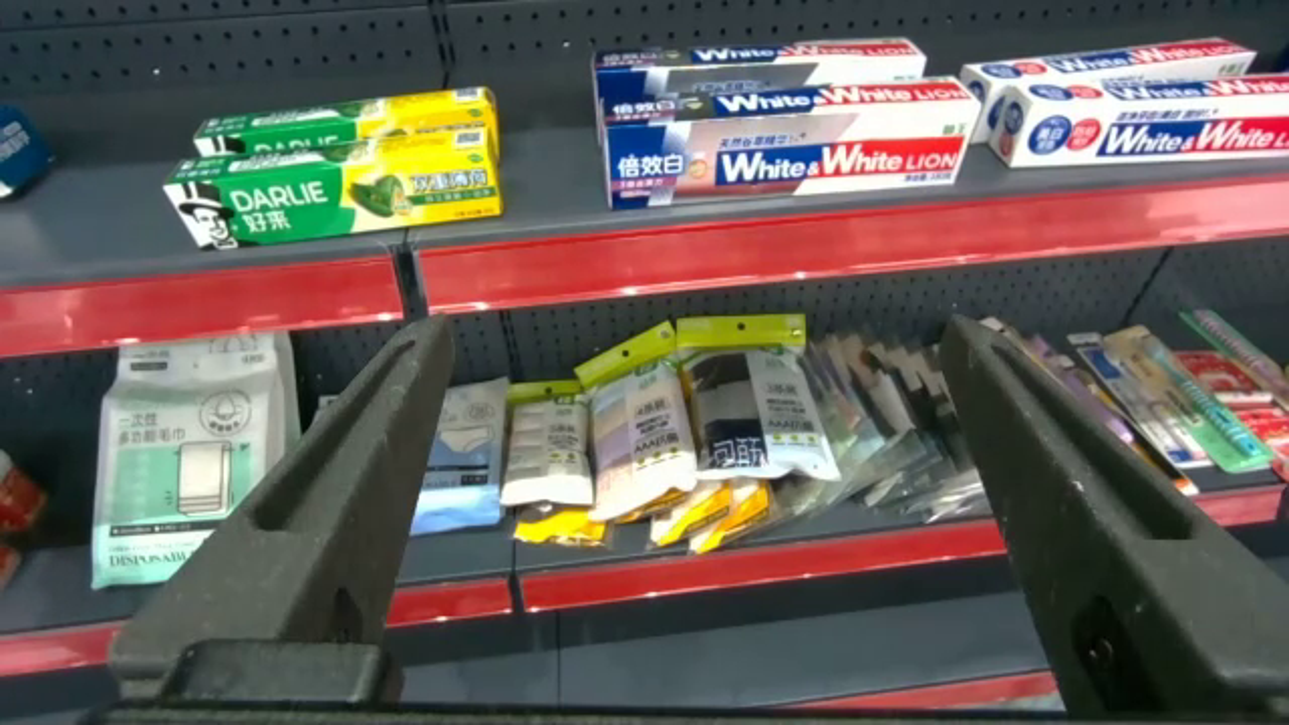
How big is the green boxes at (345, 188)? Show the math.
Physical size ≈ 18.6 cm
Edges: (173, 208), (496, 171)
Size in the image = √((496 - 173)² + (208 - 171)²) = 325 px
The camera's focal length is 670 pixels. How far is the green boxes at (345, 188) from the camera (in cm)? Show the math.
Depth = focal length × physical size / size in the image = 670 × 18.6 / 325 = 38.3 cm
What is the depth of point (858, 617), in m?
0.989
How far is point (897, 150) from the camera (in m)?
0.406
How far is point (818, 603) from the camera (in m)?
1.001
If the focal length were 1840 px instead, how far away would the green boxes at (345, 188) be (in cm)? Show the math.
Depth = focal length × physical size / size in the image = 1840 × 18.6 / 325 = 105.3 cm
